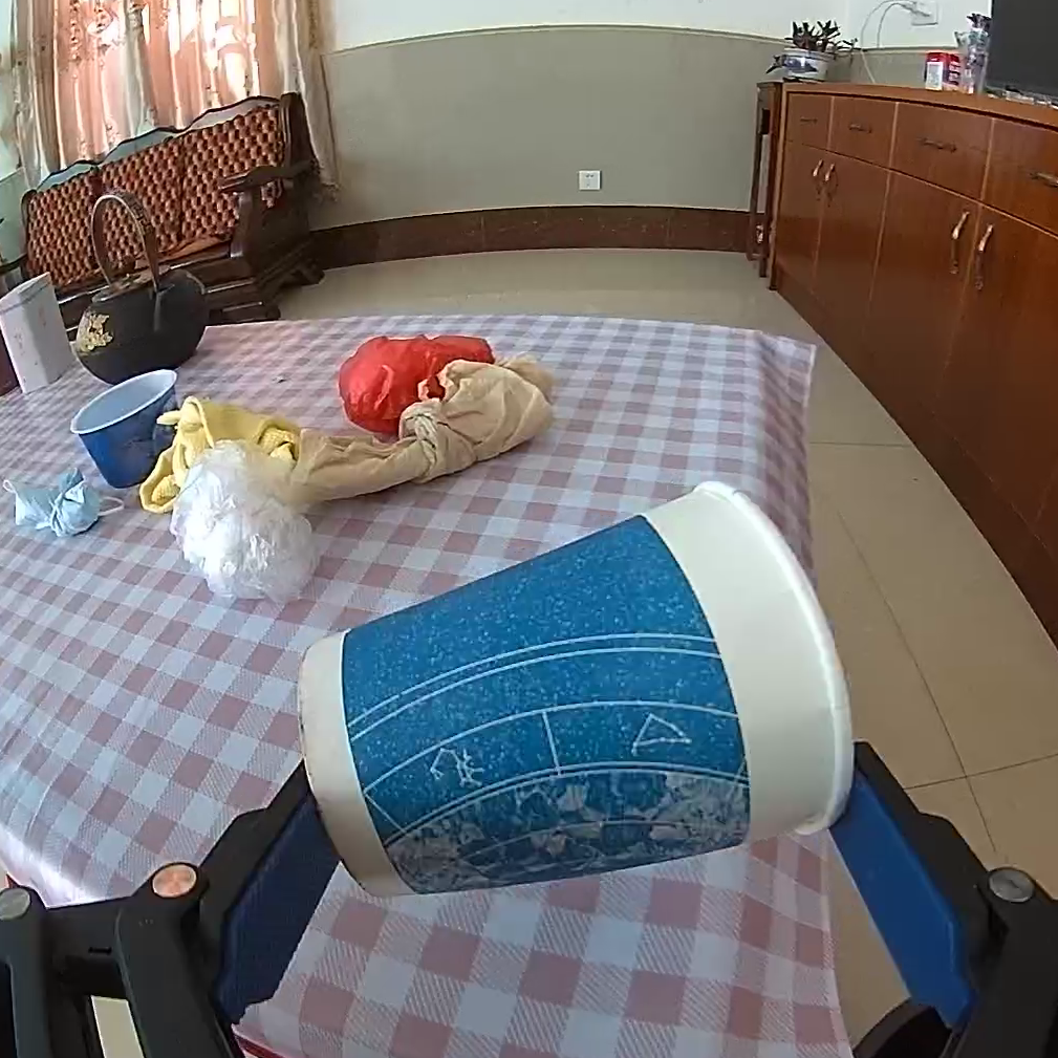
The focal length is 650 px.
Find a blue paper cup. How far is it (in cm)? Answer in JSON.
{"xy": [574, 714], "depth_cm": 9.4}
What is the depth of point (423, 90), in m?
1.956
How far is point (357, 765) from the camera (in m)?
0.094
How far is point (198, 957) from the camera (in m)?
0.057
